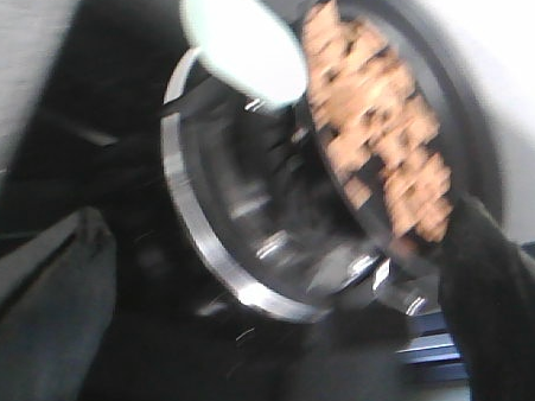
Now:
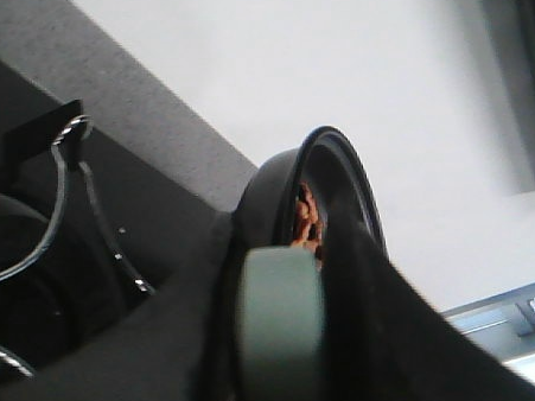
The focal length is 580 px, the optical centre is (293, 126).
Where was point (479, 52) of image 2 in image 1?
out of view
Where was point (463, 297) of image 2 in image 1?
out of view
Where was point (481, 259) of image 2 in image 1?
out of view
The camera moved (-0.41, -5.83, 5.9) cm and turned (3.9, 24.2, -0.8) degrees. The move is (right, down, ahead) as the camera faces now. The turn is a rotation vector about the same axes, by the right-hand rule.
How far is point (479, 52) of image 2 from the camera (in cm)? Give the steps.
Match in image 1: out of view, so can't triangulate
Depth ≈ 55.9 cm
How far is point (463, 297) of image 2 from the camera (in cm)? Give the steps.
Match in image 1: out of view, so can't triangulate
Depth ≈ 111.4 cm
